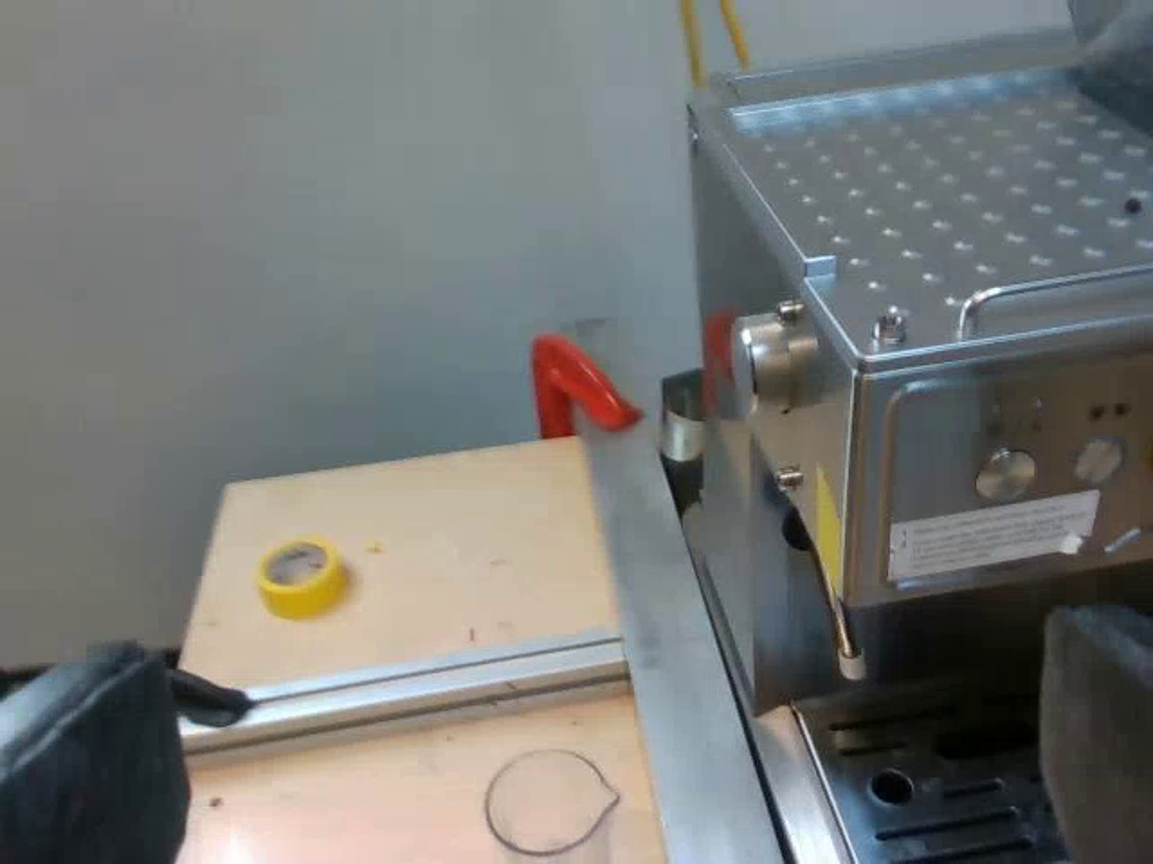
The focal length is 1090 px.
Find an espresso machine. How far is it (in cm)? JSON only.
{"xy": [926, 220], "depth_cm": 37.9}
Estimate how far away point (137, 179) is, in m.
0.807
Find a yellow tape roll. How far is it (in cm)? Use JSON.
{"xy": [301, 580], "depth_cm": 73.0}
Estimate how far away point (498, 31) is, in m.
0.778
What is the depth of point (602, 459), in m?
0.759
